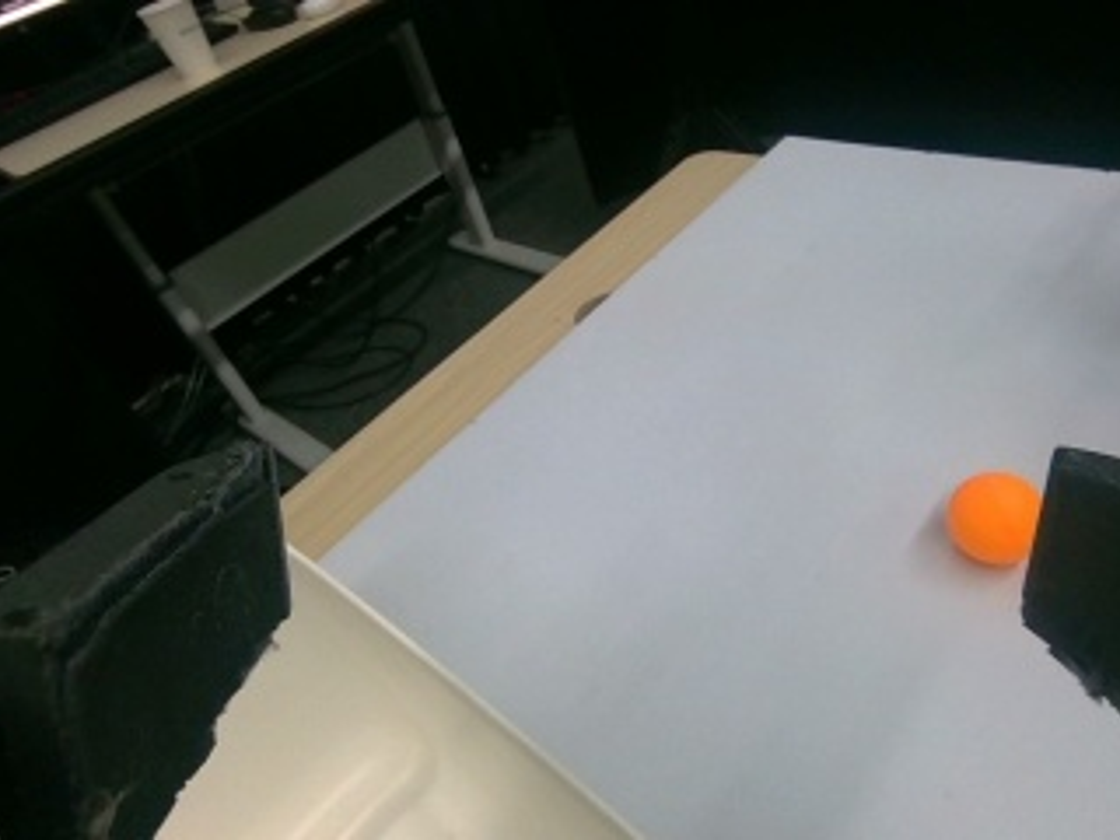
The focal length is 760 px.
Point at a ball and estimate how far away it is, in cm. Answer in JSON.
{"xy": [995, 519], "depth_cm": 31.9}
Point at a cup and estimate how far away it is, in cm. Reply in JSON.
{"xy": [176, 33], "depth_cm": 107.3}
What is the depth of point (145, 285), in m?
1.50
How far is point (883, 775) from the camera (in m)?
0.29
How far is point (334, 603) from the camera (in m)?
0.25
